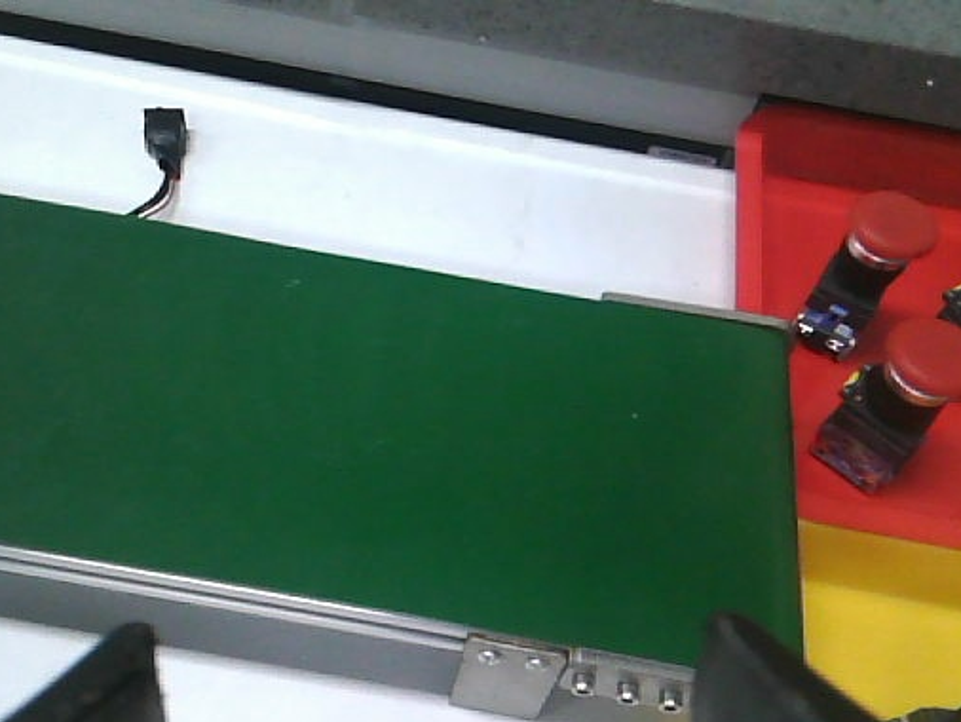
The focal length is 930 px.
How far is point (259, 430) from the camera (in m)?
0.33
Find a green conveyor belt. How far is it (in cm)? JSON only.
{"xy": [73, 380], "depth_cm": 33.9}
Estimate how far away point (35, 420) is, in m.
0.33
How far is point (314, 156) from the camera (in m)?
0.51
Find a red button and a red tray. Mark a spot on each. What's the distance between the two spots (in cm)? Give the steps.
Red button: at (895, 227), depth ≈ 39.8 cm
Red tray: at (806, 160), depth ≈ 50.7 cm
Difference across the image ≈ 6.0 cm
Depth difference = 50.7 - 39.8 = 10.9 cm
Distance = √(difference across the image² + depth difference²) = √(6.0² + 10.9²) = 12.4 cm
